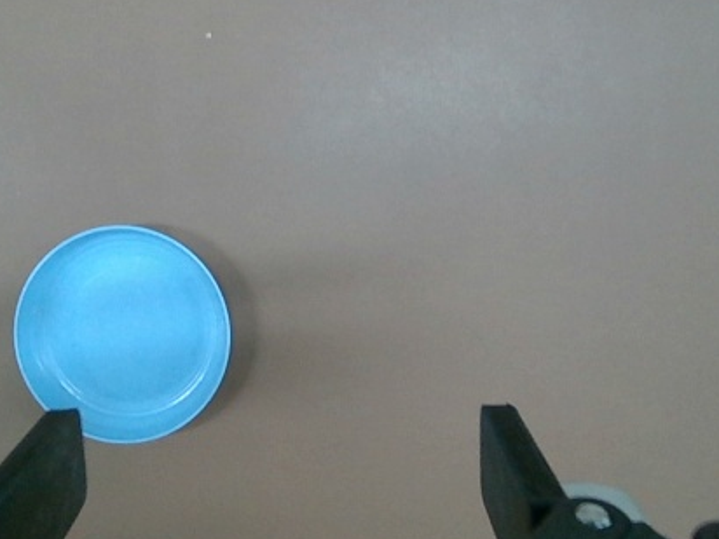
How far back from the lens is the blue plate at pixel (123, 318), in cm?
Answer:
around 62.6 cm
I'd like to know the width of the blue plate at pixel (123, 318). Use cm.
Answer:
around 19.7 cm
